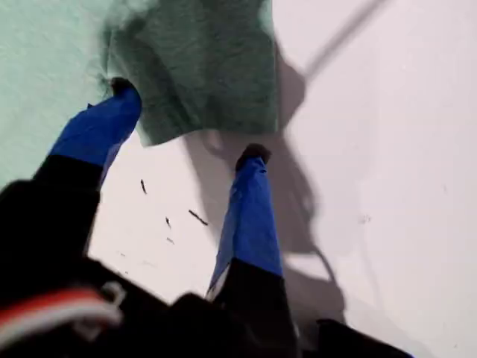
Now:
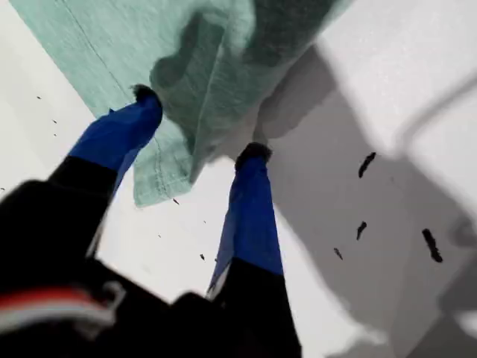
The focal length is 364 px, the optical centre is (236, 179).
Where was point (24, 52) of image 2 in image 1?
out of view
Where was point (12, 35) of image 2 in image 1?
out of view
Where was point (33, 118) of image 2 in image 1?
out of view
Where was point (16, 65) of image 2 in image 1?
out of view
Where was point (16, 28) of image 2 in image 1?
out of view
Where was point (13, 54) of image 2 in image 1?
out of view
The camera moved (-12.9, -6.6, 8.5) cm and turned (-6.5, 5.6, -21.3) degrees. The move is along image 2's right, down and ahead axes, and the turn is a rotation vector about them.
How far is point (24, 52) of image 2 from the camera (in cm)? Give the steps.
In image 1: out of view, so can't triangulate
Depth by eye: about 18.2 cm
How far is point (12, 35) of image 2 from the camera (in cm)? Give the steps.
In image 1: out of view, so can't triangulate
Depth by eye: about 17.8 cm
